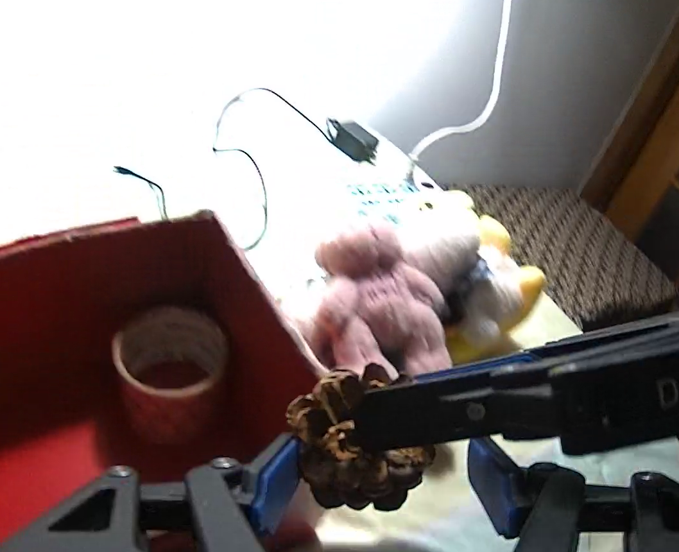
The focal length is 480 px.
20 cm: is the spot at (17, 135) farther than that from the camera? yes
which is nearer, the spot at (550, 494) or the spot at (453, 137)
Tell me briefly. Looks like the spot at (550, 494).
Can you estimate how far the spot at (160, 69) is from the spot at (401, 25) (centimetres)? Tell me briefly. Estimated: 39.5 cm.
